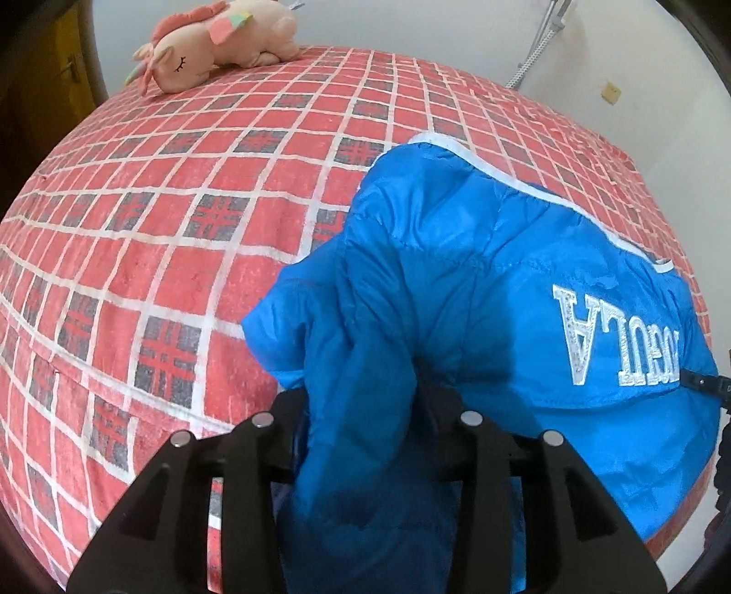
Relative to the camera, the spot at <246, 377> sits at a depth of 0.13 meters.
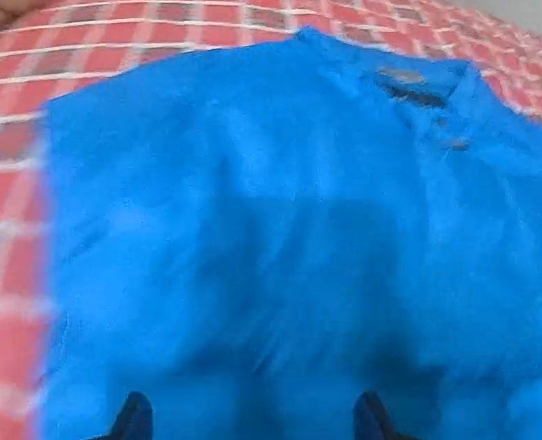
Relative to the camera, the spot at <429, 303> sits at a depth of 0.22 meters.
